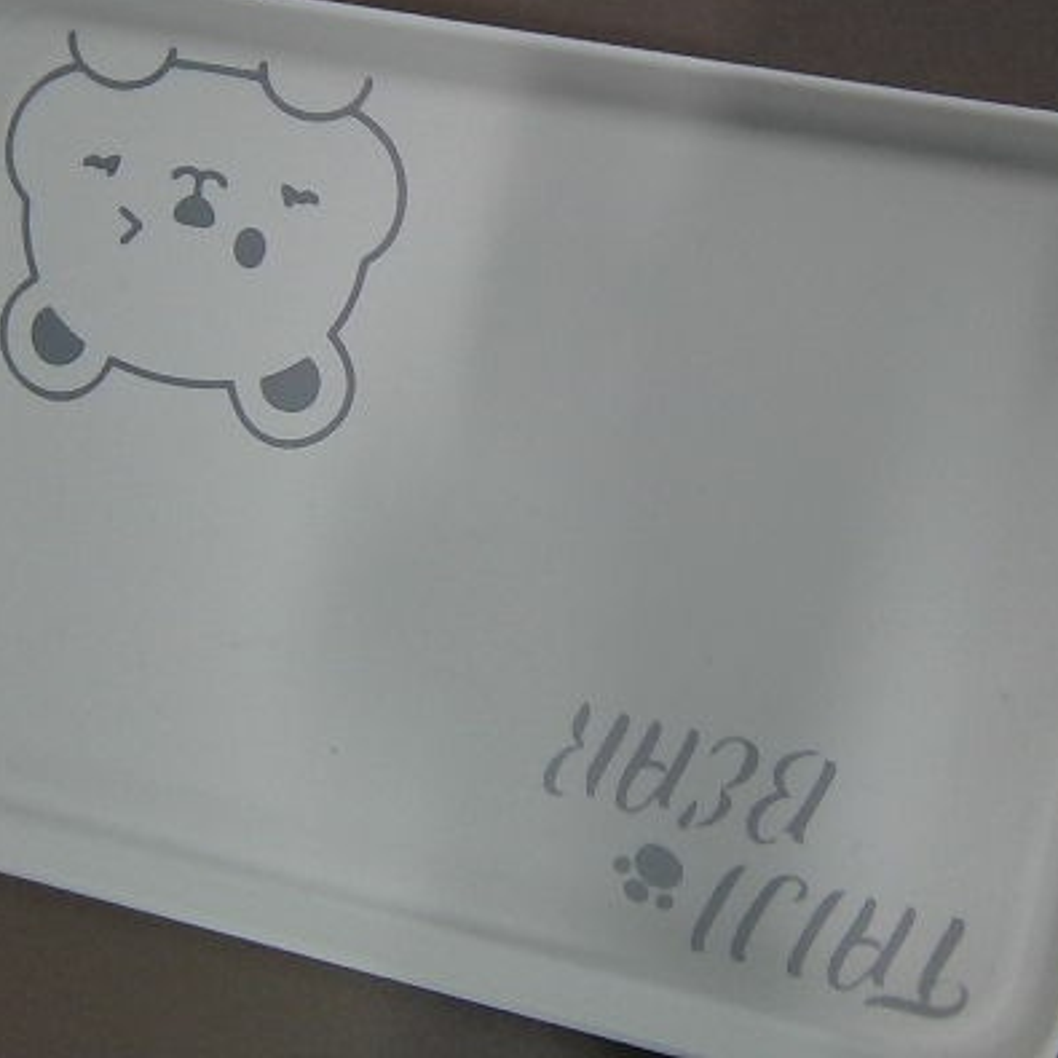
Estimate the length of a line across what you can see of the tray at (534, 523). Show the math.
Actual size ≈ 22.3 cm
Edge pixels: (446, 989), (592, 44)
Size in pixels = sqrt((592 - 446)^2 + (989 - 44)^2) = 956 px
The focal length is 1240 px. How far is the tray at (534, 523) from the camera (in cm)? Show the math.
Depth = focal length * actual size / size in pixels = 1240 * 22.3 / 956 = 28.9 cm
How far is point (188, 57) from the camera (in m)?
0.297
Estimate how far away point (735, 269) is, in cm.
28.0
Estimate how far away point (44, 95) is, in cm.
30.2
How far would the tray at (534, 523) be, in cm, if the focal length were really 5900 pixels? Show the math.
Depth = focal length * actual size / size in pixels = 5900 * 22.3 / 956 = 137.6 cm
